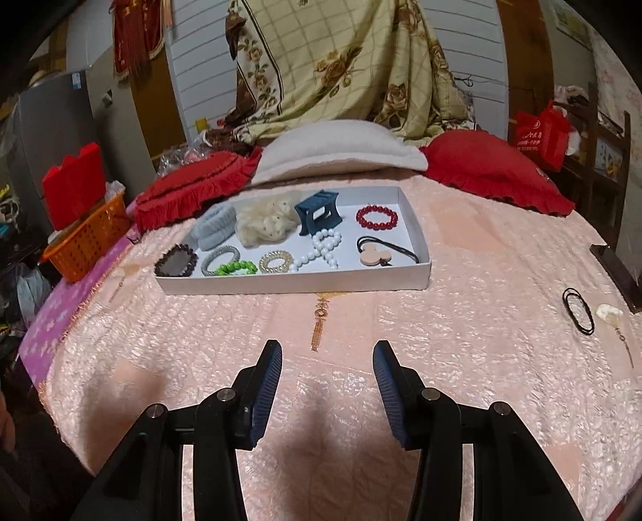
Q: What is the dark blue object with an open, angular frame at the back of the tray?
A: It looks like a hair claw clip.
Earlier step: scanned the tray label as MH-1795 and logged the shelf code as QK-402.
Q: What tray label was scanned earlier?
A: MH-1795
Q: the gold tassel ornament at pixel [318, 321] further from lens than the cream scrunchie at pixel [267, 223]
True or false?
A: false
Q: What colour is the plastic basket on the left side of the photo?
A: The basket is orange.
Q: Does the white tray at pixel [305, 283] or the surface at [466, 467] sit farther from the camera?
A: the white tray at pixel [305, 283]
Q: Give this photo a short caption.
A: Gripper over a bed with an accessory tray
